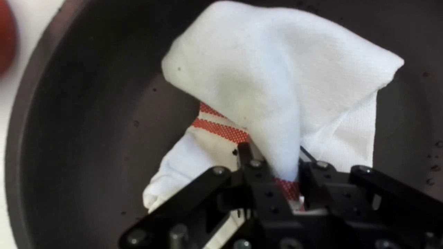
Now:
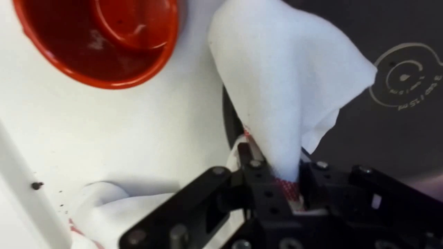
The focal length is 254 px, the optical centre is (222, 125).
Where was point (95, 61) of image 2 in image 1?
out of view
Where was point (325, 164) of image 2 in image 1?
on the gripper
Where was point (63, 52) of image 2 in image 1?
out of view
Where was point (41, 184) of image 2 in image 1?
out of view
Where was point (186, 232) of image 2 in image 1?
on the gripper
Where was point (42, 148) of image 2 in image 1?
out of view
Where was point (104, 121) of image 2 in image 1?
out of view
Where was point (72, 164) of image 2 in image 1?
out of view
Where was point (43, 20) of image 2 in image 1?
out of view
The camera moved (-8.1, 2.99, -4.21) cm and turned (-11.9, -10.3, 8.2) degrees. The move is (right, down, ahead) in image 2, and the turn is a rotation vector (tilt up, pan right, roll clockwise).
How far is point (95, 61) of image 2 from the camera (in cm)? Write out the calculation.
In image 1: out of view, so can't triangulate
Estimated depth ≈ 17.3 cm
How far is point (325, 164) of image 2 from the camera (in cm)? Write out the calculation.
In image 1: it moves with the camera, so can't triangulate
Estimated depth ≈ 13.0 cm
